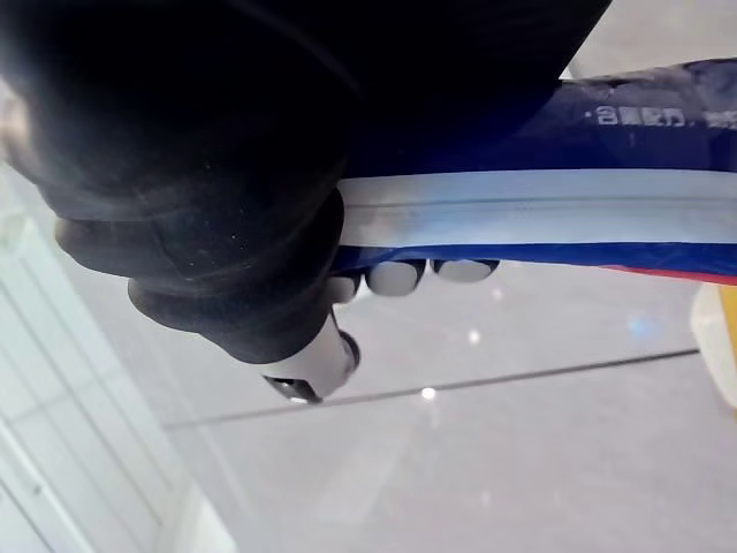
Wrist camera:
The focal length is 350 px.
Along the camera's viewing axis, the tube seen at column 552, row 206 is 88 millimeters out.
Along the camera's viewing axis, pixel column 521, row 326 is 532 millimeters out.
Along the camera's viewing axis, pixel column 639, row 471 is 521 millimeters out.
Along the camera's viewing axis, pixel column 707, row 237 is 87 millimeters out.
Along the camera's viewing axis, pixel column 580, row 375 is 505 millimeters out.
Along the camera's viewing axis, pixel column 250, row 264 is 67 millimeters out.
